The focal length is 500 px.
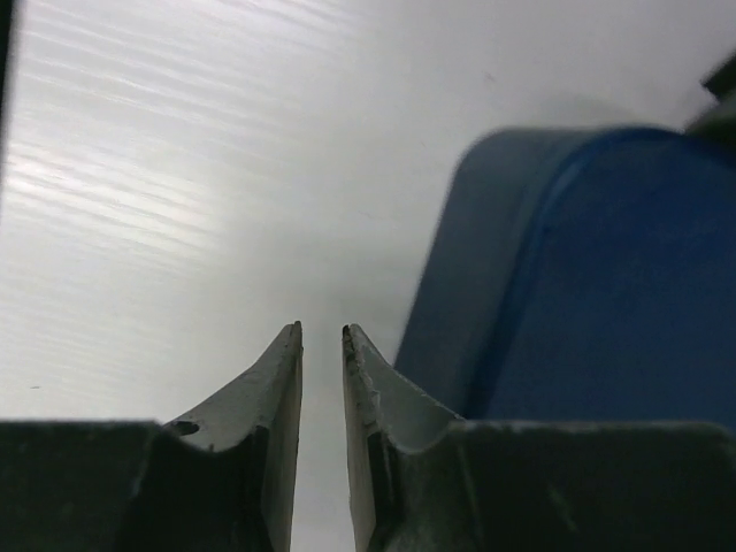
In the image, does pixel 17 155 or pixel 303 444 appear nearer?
pixel 17 155

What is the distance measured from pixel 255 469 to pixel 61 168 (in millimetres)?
150

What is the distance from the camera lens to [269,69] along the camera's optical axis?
0.161m

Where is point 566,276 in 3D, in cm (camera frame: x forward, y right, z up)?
(17.8, 6.8, 0.0)

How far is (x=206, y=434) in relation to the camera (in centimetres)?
6.9

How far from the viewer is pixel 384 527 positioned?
0.060 metres

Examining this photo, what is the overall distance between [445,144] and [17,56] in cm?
14.3

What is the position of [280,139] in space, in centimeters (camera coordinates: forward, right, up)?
(16.8, -3.0, 4.7)

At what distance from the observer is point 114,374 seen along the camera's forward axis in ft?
0.593

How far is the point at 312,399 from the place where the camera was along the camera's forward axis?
19.9 centimetres

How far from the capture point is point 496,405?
18.1 cm

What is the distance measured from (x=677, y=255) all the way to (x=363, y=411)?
0.516 feet

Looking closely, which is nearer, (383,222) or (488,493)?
(488,493)

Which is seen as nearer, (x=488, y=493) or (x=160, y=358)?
(x=488, y=493)

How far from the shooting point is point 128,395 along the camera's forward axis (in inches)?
7.24

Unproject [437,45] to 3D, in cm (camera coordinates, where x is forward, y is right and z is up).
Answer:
(16.9, 2.3, 7.8)

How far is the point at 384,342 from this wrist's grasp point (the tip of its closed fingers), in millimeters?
54

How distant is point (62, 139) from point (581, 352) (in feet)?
0.643

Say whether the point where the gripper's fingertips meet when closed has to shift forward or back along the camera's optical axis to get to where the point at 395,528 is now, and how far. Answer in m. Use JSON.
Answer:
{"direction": "back", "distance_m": 0.091}

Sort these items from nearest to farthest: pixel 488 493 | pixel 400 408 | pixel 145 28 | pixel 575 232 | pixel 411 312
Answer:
pixel 488 493 < pixel 400 408 < pixel 145 28 < pixel 575 232 < pixel 411 312

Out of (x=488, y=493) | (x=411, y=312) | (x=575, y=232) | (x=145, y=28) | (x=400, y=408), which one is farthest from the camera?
(x=411, y=312)

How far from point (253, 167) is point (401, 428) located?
12.1 cm

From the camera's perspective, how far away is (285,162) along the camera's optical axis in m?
0.171

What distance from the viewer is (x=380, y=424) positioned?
0.245 feet

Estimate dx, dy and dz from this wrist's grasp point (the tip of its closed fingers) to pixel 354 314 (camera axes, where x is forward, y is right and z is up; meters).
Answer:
(0.043, 0.009, 0.002)

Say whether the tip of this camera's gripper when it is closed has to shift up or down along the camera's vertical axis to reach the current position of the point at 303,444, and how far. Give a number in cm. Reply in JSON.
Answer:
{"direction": "down", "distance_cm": 5.2}

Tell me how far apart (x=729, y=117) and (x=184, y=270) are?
0.172 m
